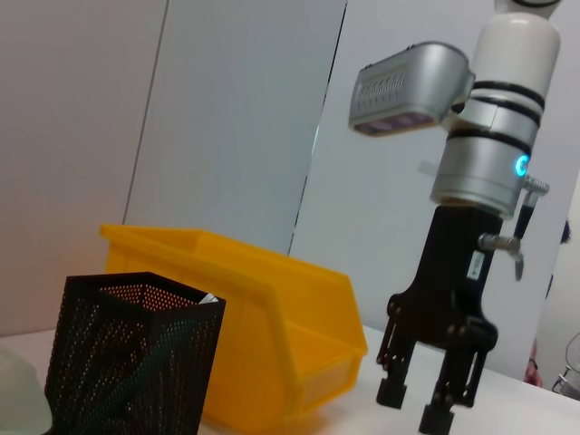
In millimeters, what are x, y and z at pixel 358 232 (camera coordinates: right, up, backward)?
(121, -21, -905)

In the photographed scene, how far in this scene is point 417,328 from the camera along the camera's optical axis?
15.15 inches

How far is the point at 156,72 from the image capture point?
58.9 centimetres

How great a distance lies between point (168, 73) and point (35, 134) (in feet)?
0.56

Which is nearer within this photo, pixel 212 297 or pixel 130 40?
pixel 212 297

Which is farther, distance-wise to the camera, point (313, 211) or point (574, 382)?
point (574, 382)

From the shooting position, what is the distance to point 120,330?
0.31 meters

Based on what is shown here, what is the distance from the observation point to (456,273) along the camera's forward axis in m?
0.37

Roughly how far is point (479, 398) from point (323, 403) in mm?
286

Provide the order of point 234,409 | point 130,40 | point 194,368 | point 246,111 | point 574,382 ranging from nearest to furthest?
point 194,368
point 234,409
point 130,40
point 246,111
point 574,382

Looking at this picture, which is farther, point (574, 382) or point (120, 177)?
point (574, 382)

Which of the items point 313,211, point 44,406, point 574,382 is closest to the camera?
point 44,406

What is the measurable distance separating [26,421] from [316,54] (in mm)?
715

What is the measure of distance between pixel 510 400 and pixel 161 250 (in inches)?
18.17

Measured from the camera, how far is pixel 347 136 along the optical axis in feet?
2.99

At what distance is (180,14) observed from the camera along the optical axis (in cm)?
59.9

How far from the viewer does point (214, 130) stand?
69.2 centimetres

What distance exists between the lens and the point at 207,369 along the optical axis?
35.9cm

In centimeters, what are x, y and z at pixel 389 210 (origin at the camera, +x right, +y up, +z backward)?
(16.8, 1.5, -88.4)

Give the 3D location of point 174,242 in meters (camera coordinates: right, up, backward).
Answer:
(-0.111, -0.023, -0.558)

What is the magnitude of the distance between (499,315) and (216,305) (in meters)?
0.60

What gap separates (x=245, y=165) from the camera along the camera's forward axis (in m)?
0.77

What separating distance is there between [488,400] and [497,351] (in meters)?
0.20
